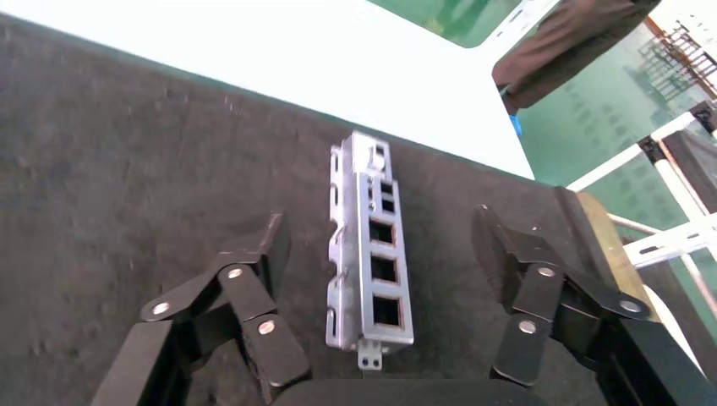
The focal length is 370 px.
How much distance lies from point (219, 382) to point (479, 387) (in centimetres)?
10.7

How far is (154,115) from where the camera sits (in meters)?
0.18

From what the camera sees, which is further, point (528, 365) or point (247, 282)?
point (247, 282)

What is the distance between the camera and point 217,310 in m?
0.10

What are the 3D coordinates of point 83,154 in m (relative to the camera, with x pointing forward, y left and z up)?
(0.160, 0.121, 0.023)

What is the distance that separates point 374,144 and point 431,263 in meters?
0.08

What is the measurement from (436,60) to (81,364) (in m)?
0.62

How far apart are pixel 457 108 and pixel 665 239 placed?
0.32 meters

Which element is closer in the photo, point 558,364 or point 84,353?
point 84,353

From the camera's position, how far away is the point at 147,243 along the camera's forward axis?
6.03 inches

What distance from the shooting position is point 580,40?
65.10 inches

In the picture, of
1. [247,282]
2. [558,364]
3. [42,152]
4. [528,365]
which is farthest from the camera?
[558,364]

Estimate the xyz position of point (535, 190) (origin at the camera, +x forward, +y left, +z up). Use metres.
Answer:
(0.328, -0.158, 0.015)

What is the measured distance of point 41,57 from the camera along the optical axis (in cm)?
17.2

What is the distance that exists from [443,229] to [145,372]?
19.7cm

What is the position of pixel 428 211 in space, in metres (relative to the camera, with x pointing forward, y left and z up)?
(0.247, -0.046, -0.003)

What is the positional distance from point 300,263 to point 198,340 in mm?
81

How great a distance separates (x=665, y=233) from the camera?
1.328 ft

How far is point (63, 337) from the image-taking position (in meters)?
0.12

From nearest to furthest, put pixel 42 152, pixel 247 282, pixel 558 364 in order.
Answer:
1. pixel 247 282
2. pixel 42 152
3. pixel 558 364

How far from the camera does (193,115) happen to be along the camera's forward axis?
196 mm

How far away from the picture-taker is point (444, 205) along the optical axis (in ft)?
0.85

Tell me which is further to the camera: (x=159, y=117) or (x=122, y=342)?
(x=159, y=117)
